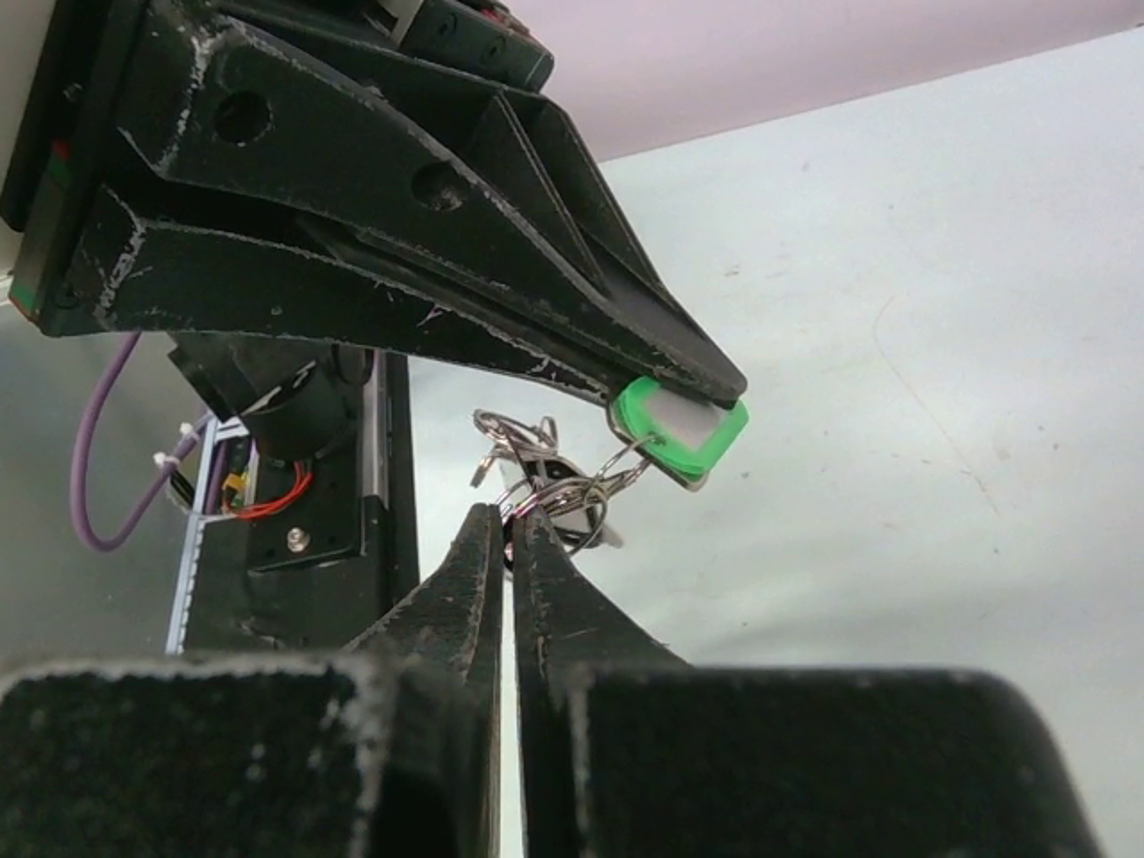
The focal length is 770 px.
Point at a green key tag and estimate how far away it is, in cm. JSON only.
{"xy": [683, 428], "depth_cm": 14.4}
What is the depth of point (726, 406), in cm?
15.4
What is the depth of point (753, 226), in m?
0.57
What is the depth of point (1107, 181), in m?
0.52
